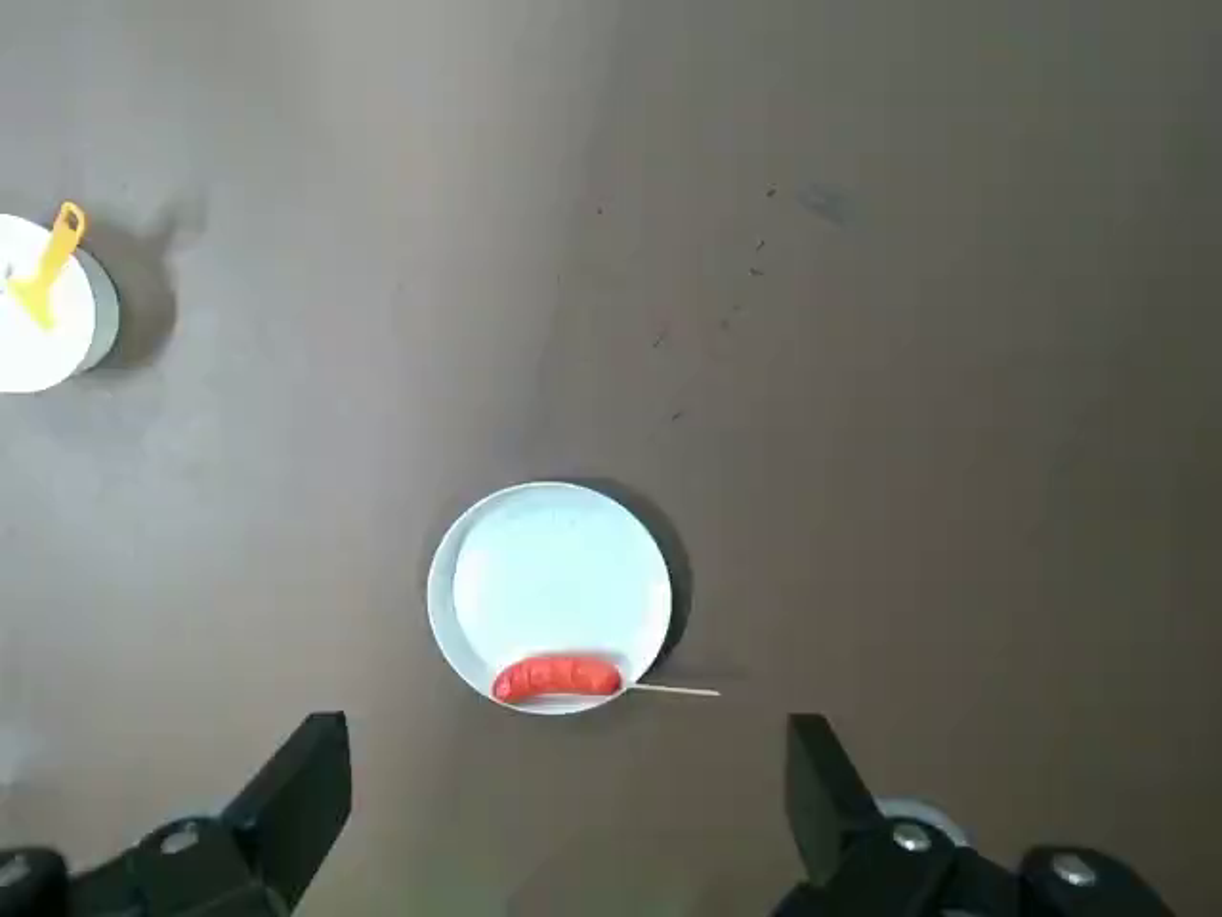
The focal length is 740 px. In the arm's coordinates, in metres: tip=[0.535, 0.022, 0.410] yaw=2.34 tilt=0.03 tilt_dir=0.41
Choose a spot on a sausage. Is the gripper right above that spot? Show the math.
Sausage: pixel (537, 677)
Going straight down, the gripper lands at: (609, 457)
Offset right in the picture ≈ -0.055 m
Offset up in the picture ≈ -0.164 m
Picture right, in the arm's axes = (cos(yaw), sin(yaw)) = (cos(2.34), sin(2.34)) = (-0.696, 0.718)
Picture up, in the arm's axes = (-sin(yaw), cos(yaw)) = (-0.718, -0.696)
Move = offset right × picture right + offset up × picture up = -0.055 × (-0.696, 0.718) + (-0.164) × (-0.718, -0.696) = (0.156, 0.075) m
Goal = tip + move = (0.535, 0.022) + (0.156, 0.075) = (0.691, 0.097) m
Length of the move = √(0.156² + 0.075²) = 0.173 m
Lined up (within 0.02 m)? 0.173 ≥ 0.02, so no
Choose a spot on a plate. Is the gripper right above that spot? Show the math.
Plate: pixel (545, 568)
Going straight down, the gripper lands at: (609, 457)
Offset right in the picture ≈ -0.050 m
Offset up in the picture ≈ -0.085 m
Picture right, in the arm's axes = (cos(yaw), sin(yaw)) = (cos(2.34), sin(2.34)) = (-0.696, 0.718)
Picture up, in the arm's axes = (-sin(yaw), cos(yaw)) = (-0.718, -0.696)
Move = offset right × picture right + offset up × picture up = -0.050 × (-0.696, 0.718) + (-0.085) × (-0.718, -0.696) = (0.096, 0.023) m
Goal = tip + move = (0.535, 0.022) + (0.096, 0.023) = (0.631, 0.045) m
Length of the move = √(0.096² + 0.023²) = 0.099 m
Lined up (within 0.02 m)? 0.099 ≥ 0.02, so no
